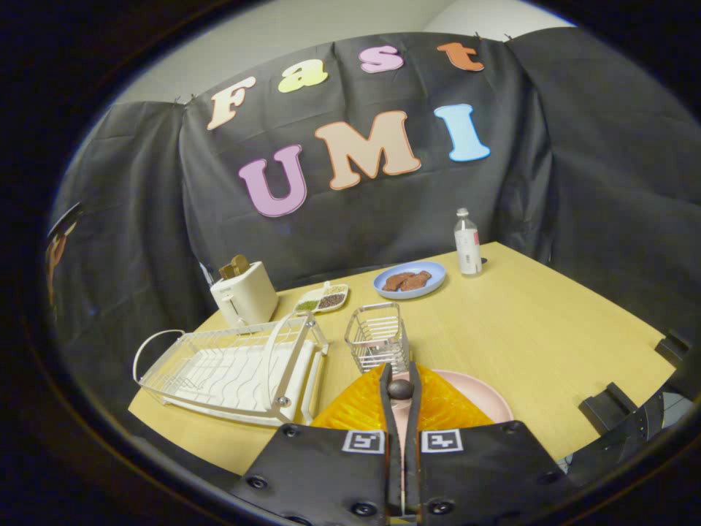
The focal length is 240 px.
Query: Which sits closer to the camera, the surface at (290, 113) or the surface at (552, 415), in this frame? Format: JSON
Result: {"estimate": "surface at (552, 415)"}
Query: Which sits closer to the camera, the surface at (275, 403) or the surface at (252, 187), in this frame? Format: JSON
Result: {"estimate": "surface at (275, 403)"}
Query: Which sits closer to the camera, the surface at (504, 278) or the surface at (455, 193), in this frame? Format: JSON
Result: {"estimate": "surface at (504, 278)"}
Query: What is the distance between the camera and the surface at (585, 154) in inches? Format: JSON
Result: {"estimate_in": 16.3}
Query: how far between the surface at (275, 403) and the surface at (252, 187)
[inches] Format: JSON
Result: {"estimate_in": 36.0}
